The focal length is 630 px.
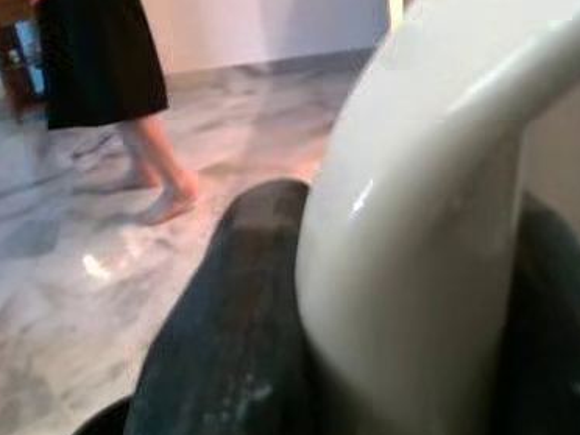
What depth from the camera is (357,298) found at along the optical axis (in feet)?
0.190

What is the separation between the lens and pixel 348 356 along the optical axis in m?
0.060

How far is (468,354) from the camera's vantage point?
0.062m

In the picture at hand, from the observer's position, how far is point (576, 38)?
0.066 m

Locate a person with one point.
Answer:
(78, 8)
